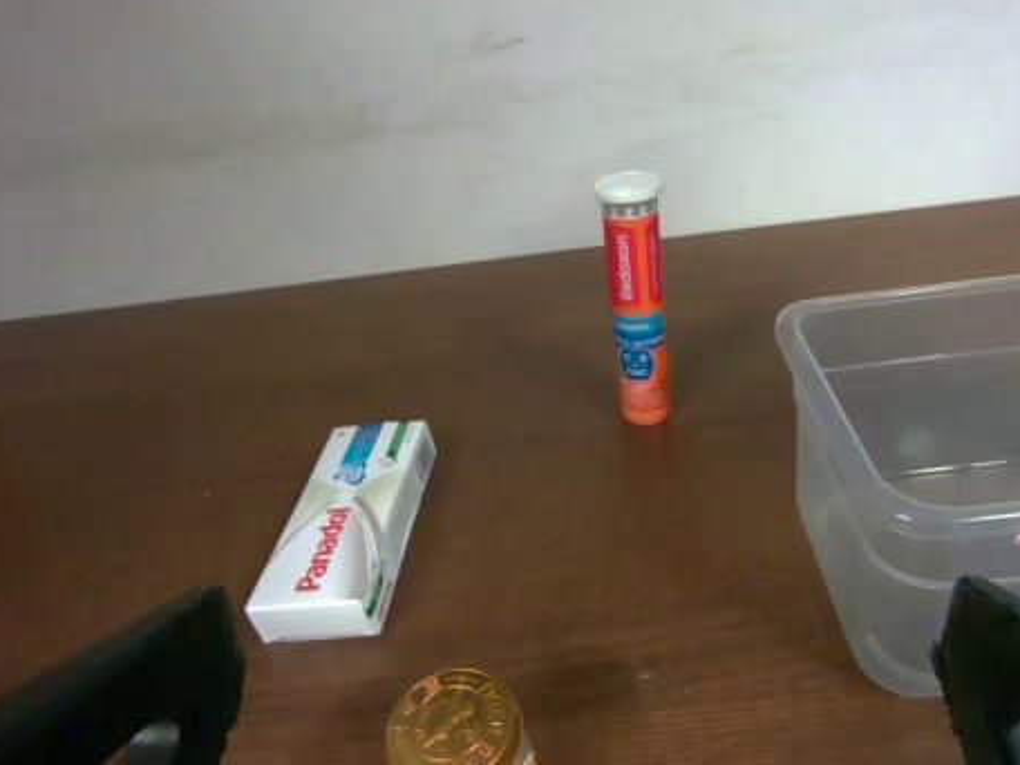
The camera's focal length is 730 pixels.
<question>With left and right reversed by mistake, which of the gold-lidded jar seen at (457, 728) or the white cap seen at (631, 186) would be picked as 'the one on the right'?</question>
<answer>The gold-lidded jar</answer>
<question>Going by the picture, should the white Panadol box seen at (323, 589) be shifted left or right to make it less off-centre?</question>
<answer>Right</answer>
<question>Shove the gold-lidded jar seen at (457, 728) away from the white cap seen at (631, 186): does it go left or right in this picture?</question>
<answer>Left</answer>
